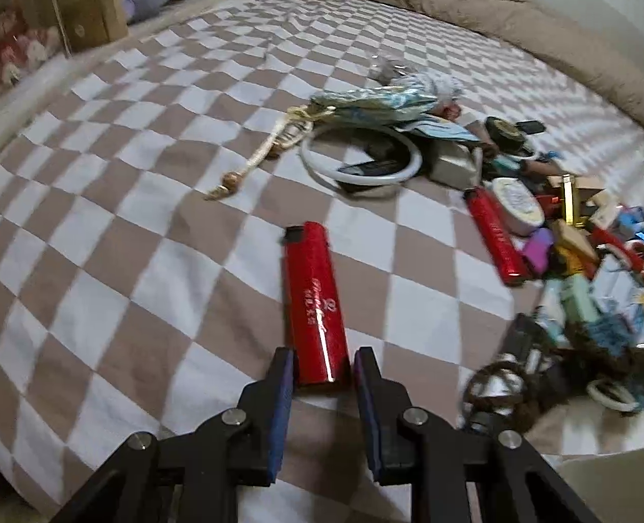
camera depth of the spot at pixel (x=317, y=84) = 0.279 m
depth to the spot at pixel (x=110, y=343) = 0.112 m
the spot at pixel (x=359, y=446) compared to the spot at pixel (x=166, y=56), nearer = the spot at pixel (x=359, y=446)
